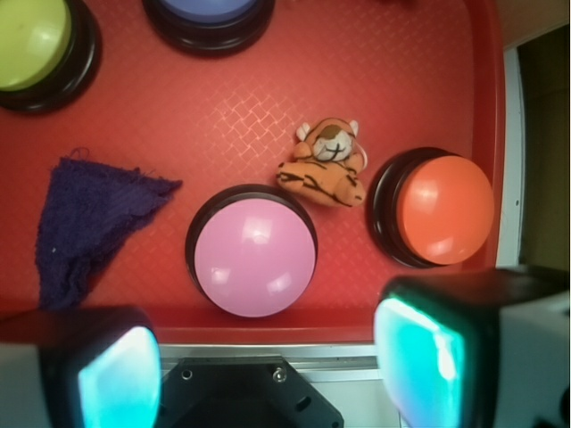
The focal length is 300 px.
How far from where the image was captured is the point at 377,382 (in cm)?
21.4

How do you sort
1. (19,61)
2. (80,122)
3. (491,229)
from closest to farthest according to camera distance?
(19,61), (80,122), (491,229)

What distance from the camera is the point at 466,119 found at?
21.8 centimetres

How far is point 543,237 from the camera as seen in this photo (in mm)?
231

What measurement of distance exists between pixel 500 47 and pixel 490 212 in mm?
136

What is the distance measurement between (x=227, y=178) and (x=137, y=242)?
7.3cm

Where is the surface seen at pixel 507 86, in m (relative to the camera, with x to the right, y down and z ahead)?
(0.199, -0.112, 0.228)

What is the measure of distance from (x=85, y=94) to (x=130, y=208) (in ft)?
0.270

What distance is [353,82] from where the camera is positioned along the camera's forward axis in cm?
20.4

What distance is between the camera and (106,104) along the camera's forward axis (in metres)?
0.183

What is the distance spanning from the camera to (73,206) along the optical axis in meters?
0.168

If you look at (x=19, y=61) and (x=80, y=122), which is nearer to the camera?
(x=19, y=61)

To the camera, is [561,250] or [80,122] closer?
[80,122]

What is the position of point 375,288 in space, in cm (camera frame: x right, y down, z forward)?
(7.7, 5.2, 21.5)

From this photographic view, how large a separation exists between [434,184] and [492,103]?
9.8cm

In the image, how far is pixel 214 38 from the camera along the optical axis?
177mm

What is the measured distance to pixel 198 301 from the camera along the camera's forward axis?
0.198m

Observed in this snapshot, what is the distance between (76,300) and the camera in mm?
178

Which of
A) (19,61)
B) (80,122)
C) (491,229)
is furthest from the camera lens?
(491,229)

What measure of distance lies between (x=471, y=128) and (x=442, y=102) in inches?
1.29

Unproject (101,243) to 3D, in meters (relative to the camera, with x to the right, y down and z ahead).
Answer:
(-0.101, 0.015, 0.171)

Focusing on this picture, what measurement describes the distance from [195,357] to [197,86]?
0.582 feet
